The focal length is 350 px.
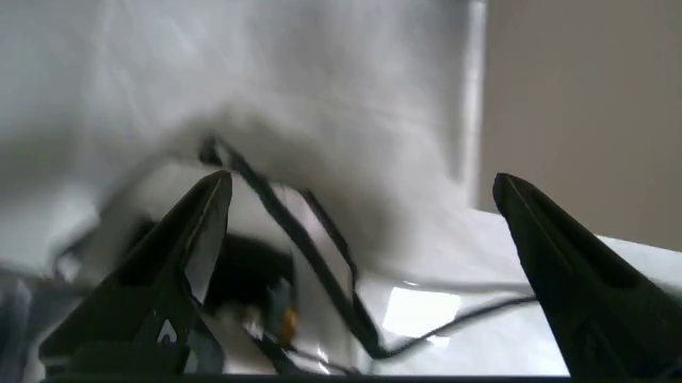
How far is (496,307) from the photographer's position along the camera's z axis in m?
0.714

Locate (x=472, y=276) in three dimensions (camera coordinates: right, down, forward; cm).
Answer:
(27.3, 17.3, 71.8)

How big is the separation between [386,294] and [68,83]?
841mm

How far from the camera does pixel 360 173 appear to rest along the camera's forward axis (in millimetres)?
755

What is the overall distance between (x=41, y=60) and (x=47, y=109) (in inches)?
4.14

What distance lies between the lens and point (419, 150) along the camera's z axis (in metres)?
0.739

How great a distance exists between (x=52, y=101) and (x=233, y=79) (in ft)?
1.268

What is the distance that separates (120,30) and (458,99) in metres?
0.807

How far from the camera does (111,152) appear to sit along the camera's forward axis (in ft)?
2.787

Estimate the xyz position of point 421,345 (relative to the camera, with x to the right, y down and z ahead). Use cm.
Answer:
(17.2, 32.3, 73.6)

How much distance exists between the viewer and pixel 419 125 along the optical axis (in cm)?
73.9

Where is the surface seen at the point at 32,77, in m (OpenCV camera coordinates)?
(-0.615, -0.231, 0.701)

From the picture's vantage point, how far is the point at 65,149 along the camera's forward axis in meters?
0.826

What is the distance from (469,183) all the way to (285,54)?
19.35 inches

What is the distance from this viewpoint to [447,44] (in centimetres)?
72.5

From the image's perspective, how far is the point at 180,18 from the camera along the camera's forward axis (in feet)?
2.697

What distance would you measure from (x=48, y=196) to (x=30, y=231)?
8.9 centimetres

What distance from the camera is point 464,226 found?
2.370ft
